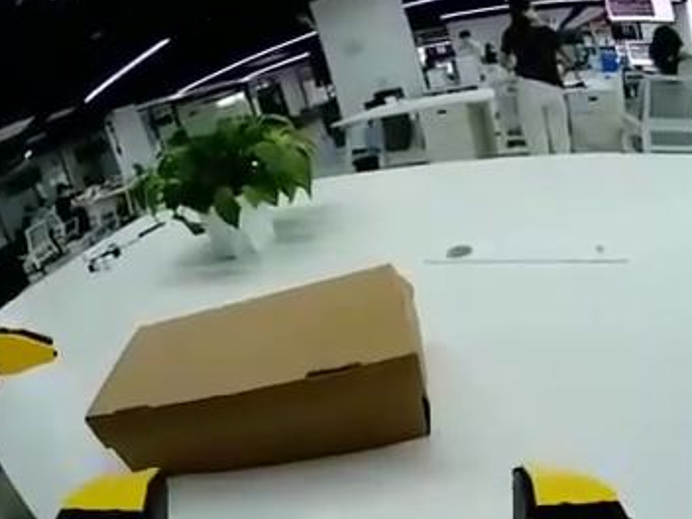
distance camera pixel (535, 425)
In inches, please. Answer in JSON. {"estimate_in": 11.3}
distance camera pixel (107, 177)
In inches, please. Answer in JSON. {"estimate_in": 227.0}
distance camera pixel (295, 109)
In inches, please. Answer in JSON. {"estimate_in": 231.1}
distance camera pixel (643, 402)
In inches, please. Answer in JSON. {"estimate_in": 10.5}
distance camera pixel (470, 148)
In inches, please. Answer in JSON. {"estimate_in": 120.8}
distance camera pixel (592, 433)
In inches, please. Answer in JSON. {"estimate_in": 10.3}
